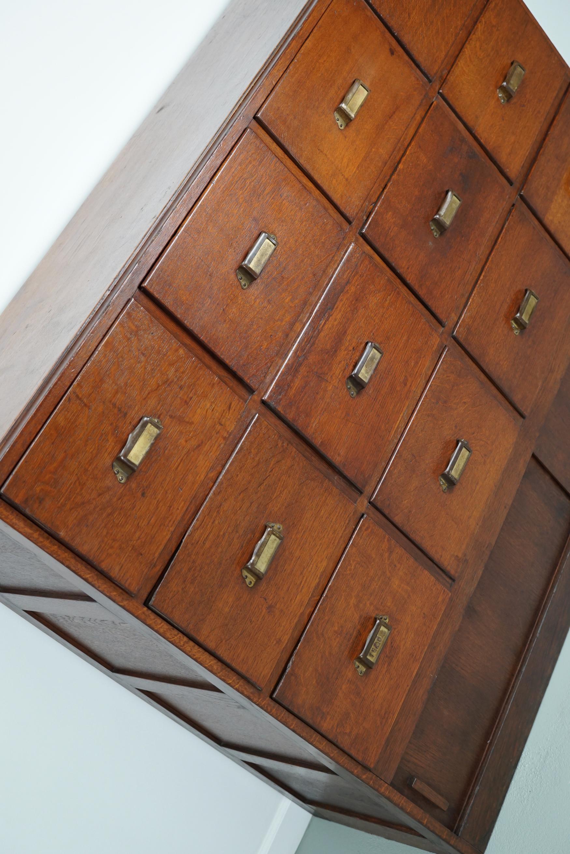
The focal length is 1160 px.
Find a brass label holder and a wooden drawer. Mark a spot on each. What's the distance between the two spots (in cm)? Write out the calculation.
Brass label holder: pixel (263, 553), depth ≈ 129.8 cm
Wooden drawer: pixel (234, 542), depth ≈ 128.6 cm
Difference across the image ≈ 3.5 cm
Depth difference = 129.8 - 128.6 = 1.2 cm
Distance = √(difference across the image² + depth difference²) = √(3.5² + 1.2²) = 3.7 cm
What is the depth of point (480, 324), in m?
1.57
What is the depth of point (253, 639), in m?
1.29
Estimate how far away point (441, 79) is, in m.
1.53
